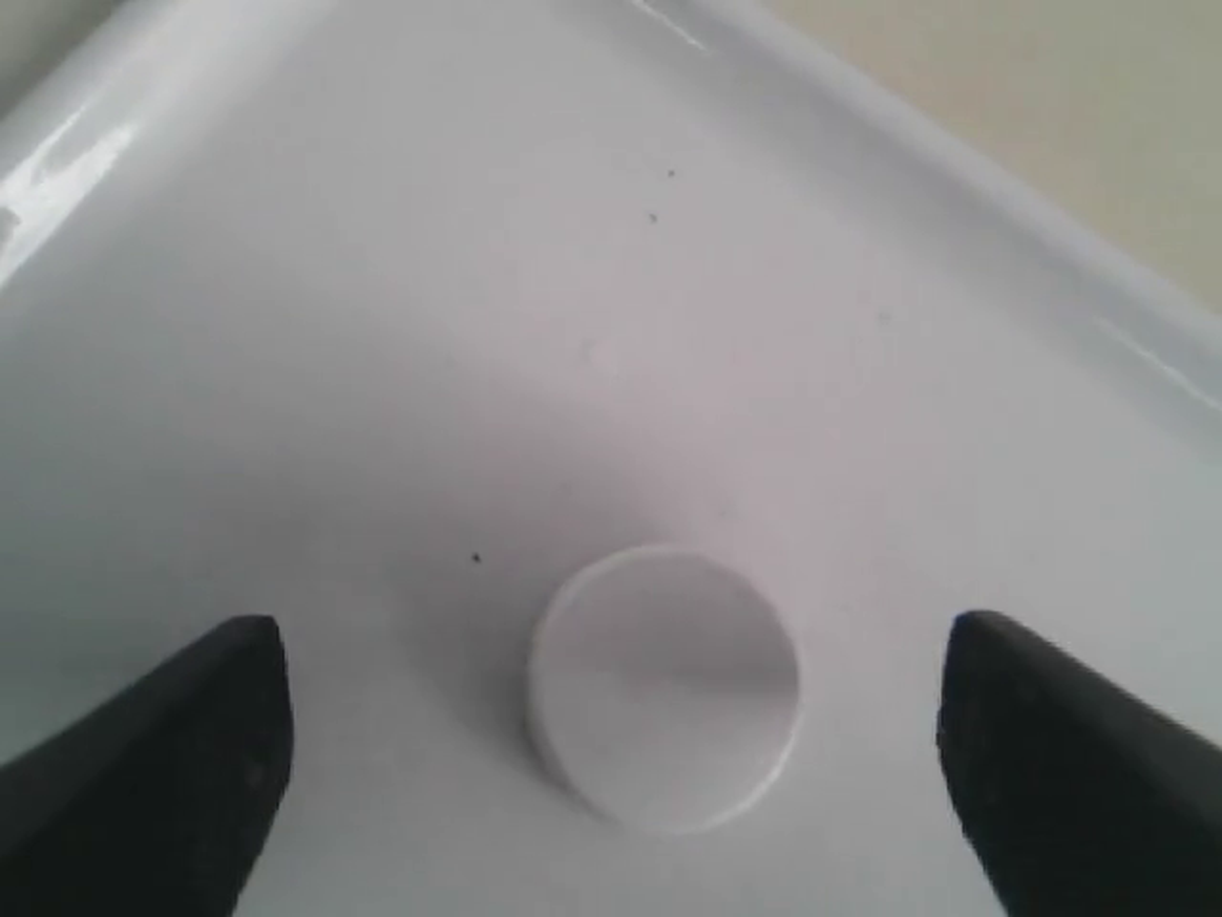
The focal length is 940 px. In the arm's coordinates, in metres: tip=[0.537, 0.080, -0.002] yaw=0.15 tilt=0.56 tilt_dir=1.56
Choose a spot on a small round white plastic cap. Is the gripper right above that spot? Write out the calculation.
Small round white plastic cap: at (663, 660)
Going straight down, the gripper lands at: (601, 676)
Gap right in the image ≈ 0.010 m
Gap up in the image ≈ 0.001 m
Image right, in the arm's axes = (cos(yaw), sin(yaw)) = (cos(0.15), sin(0.15)) = (0.989, 0.149)
Image up, in the arm's axes = (-sin(yaw), cos(yaw)) = (-0.149, 0.989)
Move = gap right × image right + gap up × image up = 0.010 × (0.989, 0.149) + 0.001 × (-0.149, 0.989) = (0.010, 0.002) m
Goal = tip + move = (0.537, 0.080) + (0.010, 0.002) = (0.547, 0.082) m
Distance to move = √(0.010² + 0.002²) = 0.010 m
Lined up (within 0.02 m)? 0.010 < 0.02, so yes
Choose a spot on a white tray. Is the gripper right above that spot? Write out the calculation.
White tray: at (413, 287)
Going straight down, the gripper lands at: (601, 676)
Gap right in the image ≈ -0.032 m
Gap up in the image ≈ 0.062 m
Image right, in the arm's axes = (cos(yaw), sin(yaw)) = (cos(0.15), sin(0.15)) = (0.989, 0.149)
Image up, in the arm's axes = (-sin(yaw), cos(yaw)) = (-0.149, 0.989)
Move = gap right × image right + gap up × image up = -0.032 × (0.989, 0.149) + 0.062 × (-0.149, 0.989) = (-0.041, 0.057) m
Goal = tip + move = (0.537, 0.080) + (-0.041, 0.057) = (0.496, 0.137) m
Distance to move = √((-0.041)² + 0.057²) = 0.070 m
Lined up (within 0.02 m)? 0.070 ≥ 0.02, so no
